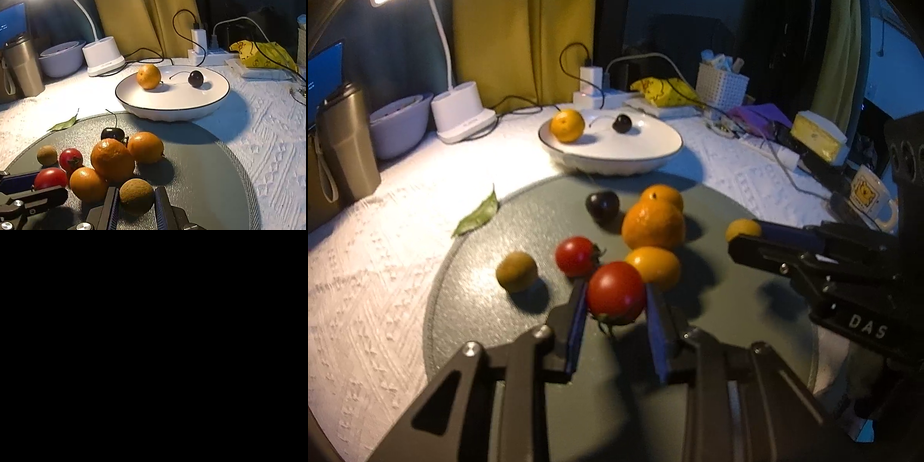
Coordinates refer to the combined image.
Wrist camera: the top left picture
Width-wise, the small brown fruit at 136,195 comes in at 23 mm.
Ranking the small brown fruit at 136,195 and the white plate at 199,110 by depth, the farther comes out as the white plate.
